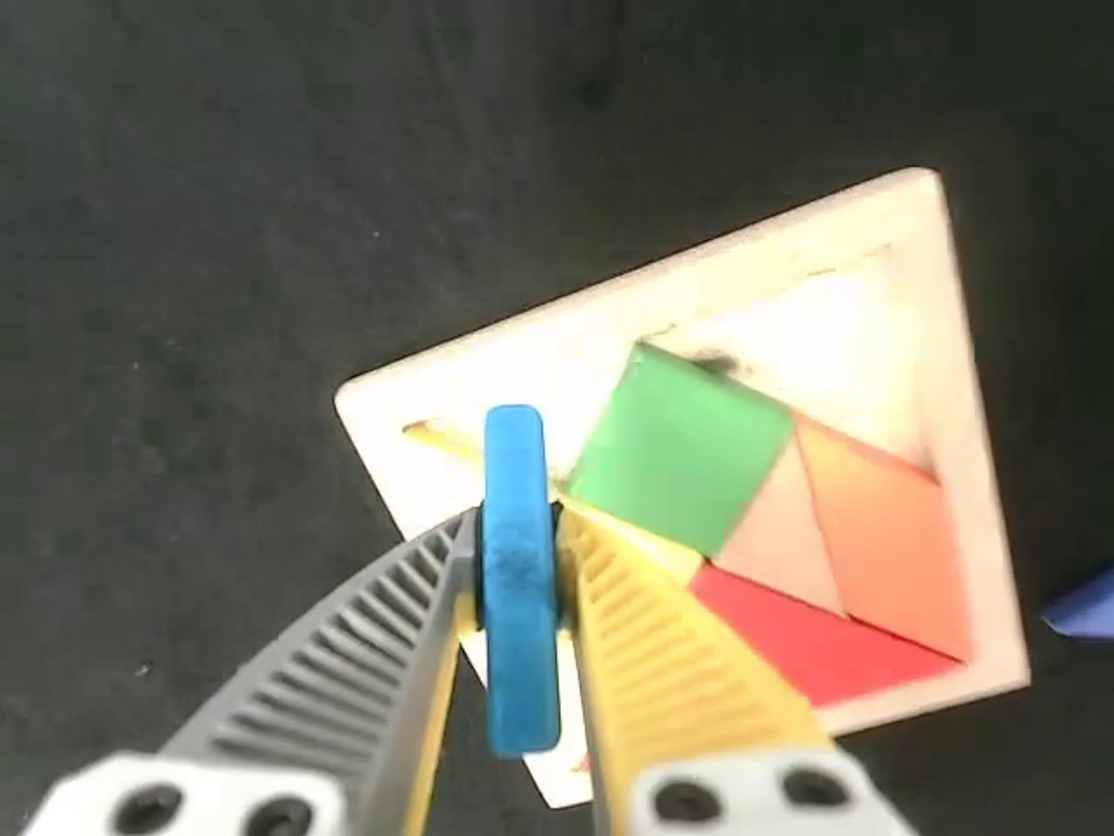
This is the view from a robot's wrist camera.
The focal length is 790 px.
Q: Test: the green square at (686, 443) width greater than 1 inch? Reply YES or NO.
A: YES.
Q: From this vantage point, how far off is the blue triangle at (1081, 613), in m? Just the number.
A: 0.175
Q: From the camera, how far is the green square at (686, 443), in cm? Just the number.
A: 16.3
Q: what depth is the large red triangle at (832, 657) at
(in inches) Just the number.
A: 7.3
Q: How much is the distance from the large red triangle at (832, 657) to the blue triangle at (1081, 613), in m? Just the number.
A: 0.054
